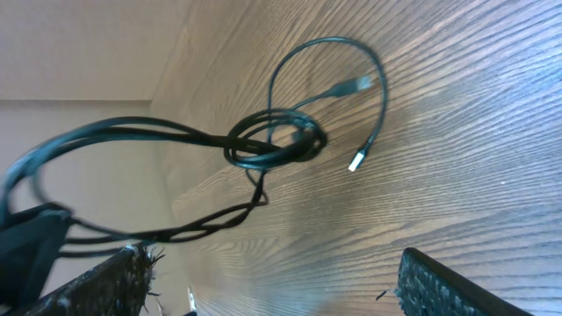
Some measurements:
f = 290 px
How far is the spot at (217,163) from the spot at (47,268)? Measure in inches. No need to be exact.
19

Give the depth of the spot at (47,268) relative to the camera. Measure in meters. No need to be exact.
0.18

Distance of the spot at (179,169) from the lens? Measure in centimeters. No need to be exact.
88

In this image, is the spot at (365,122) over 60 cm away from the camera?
No.

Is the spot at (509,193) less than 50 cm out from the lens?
Yes.

